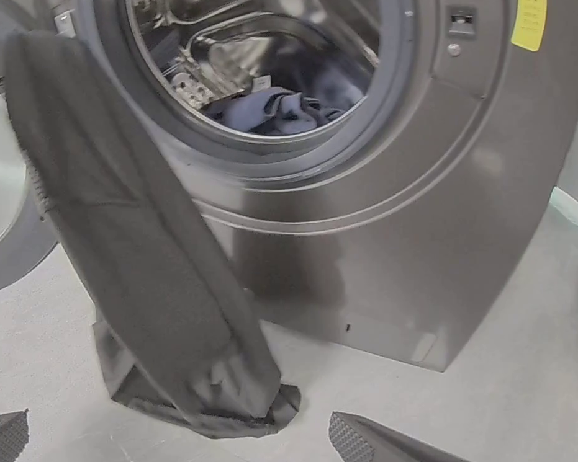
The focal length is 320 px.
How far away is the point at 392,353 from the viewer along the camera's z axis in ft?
1.62

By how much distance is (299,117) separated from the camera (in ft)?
1.40

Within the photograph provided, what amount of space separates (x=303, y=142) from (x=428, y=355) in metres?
0.35

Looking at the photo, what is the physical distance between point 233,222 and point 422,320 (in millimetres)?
275

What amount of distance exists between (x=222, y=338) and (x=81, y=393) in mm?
387

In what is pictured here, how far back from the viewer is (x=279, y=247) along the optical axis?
0.42m

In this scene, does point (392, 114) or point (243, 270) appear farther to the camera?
point (243, 270)

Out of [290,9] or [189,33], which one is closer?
[290,9]

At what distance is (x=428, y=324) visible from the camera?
0.42 meters

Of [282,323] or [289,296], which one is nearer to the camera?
[289,296]

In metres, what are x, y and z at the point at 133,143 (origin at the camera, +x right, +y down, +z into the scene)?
(-0.094, -0.057, 0.183)

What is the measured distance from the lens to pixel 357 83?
558mm

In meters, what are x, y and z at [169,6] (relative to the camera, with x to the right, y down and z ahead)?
(-0.194, -0.440, 0.524)

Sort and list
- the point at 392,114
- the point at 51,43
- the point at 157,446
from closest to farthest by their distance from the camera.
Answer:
1. the point at 51,43
2. the point at 392,114
3. the point at 157,446

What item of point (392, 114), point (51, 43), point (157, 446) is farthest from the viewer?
point (157, 446)

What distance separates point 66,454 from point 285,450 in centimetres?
36.8

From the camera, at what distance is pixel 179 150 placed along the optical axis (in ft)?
1.22

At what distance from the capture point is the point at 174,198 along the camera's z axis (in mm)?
220

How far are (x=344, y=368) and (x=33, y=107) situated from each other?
1.755 ft

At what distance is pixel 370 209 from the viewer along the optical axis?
338mm

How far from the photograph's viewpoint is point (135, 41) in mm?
351

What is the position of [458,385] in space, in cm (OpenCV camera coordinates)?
(28.4, 23.3, 48.7)

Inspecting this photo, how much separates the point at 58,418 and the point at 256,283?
1.443 feet
